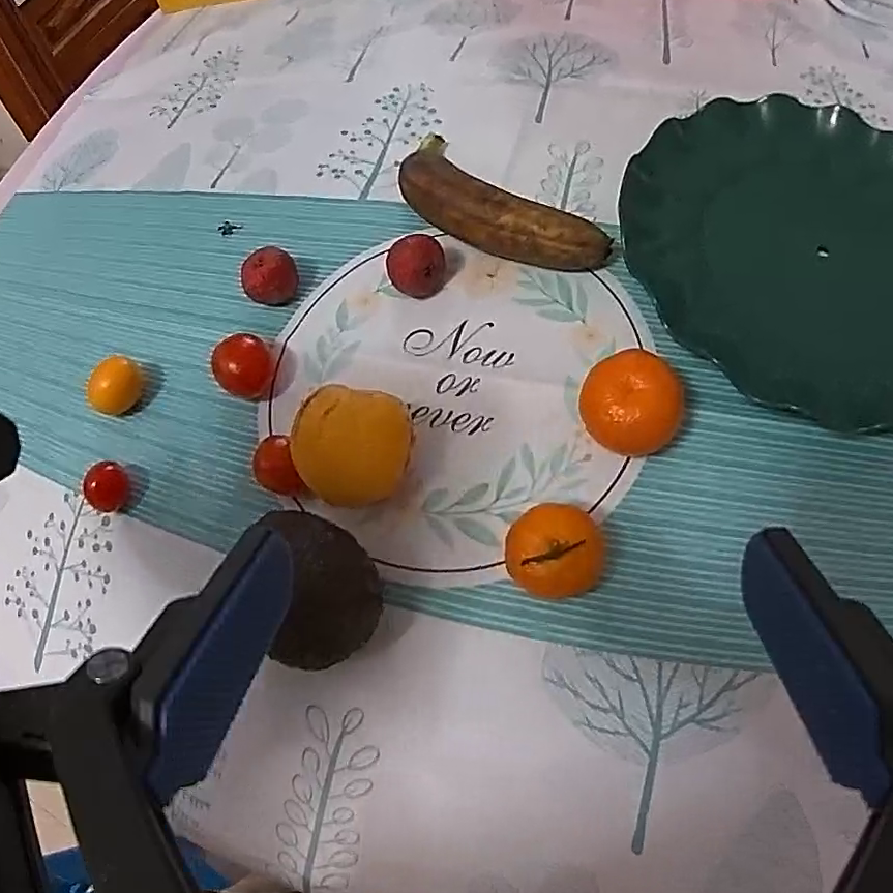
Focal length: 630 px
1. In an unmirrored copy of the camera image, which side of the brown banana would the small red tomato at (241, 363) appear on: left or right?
Left
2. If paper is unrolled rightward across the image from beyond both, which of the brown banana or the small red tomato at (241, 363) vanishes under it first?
The small red tomato
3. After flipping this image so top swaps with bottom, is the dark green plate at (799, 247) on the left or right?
Right
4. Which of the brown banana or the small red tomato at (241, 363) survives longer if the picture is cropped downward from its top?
The small red tomato
